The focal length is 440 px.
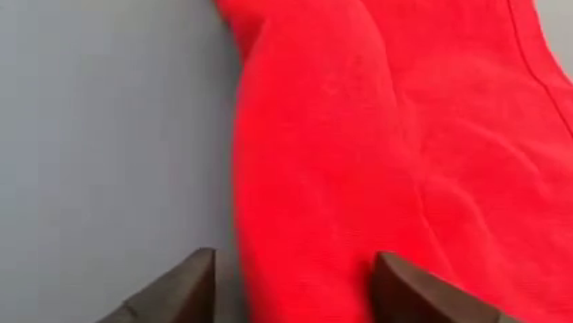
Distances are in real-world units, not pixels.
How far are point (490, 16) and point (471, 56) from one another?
0.079 feet

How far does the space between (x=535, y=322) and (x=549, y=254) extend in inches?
0.93

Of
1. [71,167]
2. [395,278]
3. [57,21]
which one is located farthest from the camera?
[57,21]

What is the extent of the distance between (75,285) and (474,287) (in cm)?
10.4

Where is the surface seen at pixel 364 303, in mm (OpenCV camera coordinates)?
(18, 33, 101)

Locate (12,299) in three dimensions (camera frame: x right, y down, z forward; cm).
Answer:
(-6.3, 3.2, 9.6)

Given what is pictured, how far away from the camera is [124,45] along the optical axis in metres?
0.154

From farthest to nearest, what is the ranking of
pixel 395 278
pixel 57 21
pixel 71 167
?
pixel 57 21 → pixel 71 167 → pixel 395 278

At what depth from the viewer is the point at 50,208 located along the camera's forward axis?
11.1 cm

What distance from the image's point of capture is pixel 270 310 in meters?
0.097

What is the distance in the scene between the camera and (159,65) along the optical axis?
0.152 meters

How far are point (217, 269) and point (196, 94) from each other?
0.062 metres

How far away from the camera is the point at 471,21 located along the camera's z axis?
200 mm

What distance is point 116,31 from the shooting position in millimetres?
157

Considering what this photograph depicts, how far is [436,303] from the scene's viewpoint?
0.258ft

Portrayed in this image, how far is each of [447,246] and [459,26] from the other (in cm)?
11.0

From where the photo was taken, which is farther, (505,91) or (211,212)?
(505,91)

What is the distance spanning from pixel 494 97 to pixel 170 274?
14.5 centimetres

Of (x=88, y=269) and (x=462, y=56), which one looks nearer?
(x=88, y=269)

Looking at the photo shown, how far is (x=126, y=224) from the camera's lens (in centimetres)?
11.4

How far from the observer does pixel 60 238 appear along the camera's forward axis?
0.107 metres

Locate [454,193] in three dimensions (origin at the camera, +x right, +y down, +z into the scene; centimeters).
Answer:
(5.1, 1.0, 13.9)

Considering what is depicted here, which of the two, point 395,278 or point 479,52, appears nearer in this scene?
point 395,278
